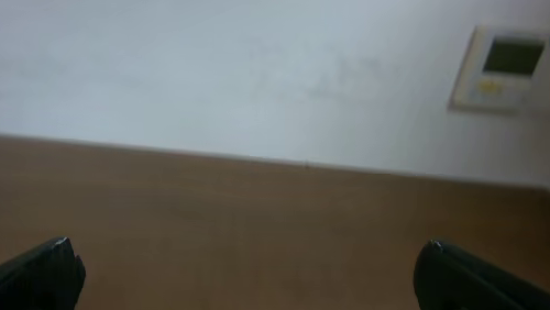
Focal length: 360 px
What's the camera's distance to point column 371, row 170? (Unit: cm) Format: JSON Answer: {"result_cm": 67.6}
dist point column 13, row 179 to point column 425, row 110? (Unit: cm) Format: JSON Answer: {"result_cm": 66.8}
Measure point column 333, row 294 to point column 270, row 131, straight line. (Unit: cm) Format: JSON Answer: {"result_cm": 32.4}
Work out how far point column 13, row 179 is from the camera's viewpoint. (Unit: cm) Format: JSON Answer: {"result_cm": 49.6}
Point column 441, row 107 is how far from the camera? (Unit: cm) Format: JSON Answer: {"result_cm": 63.3}
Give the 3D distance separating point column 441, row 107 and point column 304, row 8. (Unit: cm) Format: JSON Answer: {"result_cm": 29.0}
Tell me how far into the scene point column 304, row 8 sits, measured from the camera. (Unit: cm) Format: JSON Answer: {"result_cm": 55.7}
